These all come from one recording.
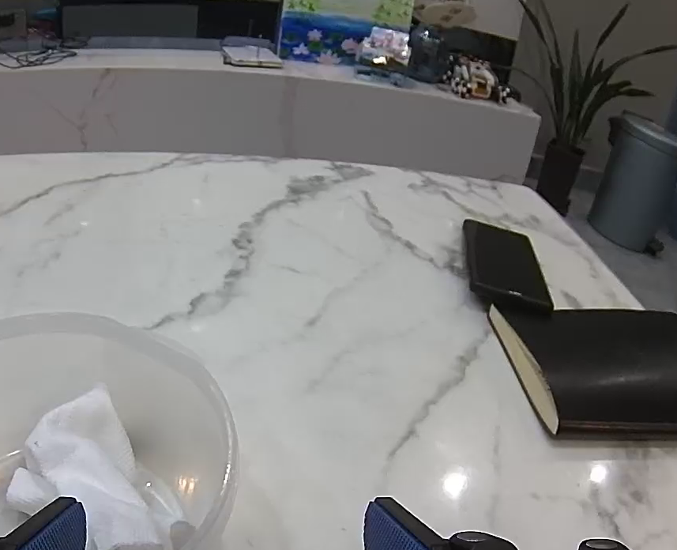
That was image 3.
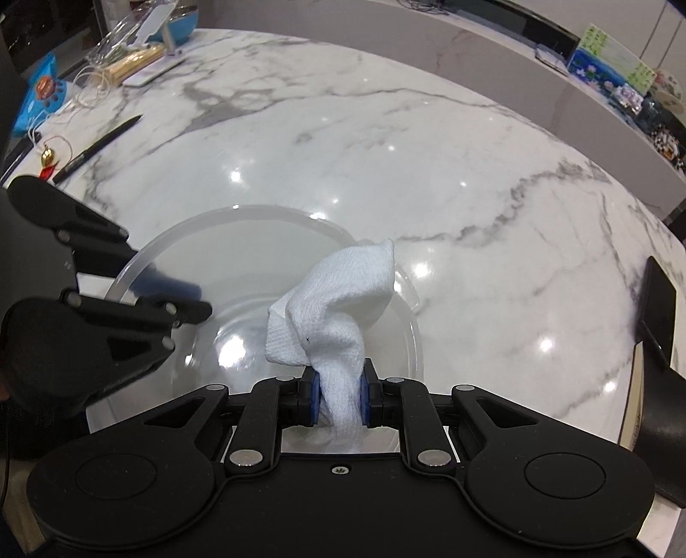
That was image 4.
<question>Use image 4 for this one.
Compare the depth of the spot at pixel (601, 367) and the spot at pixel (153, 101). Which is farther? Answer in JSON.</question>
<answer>{"value": "spot at pixel (153, 101)"}</answer>
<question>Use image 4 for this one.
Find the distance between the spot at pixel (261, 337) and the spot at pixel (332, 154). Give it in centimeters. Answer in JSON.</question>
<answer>{"value_cm": 19}</answer>
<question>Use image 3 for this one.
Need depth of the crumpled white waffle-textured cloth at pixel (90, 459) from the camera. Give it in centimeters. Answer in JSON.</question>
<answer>{"value_cm": 22}</answer>
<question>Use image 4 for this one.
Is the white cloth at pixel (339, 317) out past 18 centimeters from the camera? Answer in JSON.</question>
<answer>{"value": false}</answer>
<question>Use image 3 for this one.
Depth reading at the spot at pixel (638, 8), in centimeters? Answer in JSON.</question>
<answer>{"value_cm": 177}</answer>
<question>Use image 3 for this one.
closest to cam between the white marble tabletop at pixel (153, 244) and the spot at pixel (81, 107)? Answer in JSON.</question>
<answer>{"value": "white marble tabletop at pixel (153, 244)"}</answer>
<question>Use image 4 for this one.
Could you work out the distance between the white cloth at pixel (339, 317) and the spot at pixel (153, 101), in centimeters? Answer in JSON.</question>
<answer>{"value_cm": 43}</answer>
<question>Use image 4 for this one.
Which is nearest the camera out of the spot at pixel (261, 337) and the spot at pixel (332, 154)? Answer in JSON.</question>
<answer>{"value": "spot at pixel (261, 337)"}</answer>
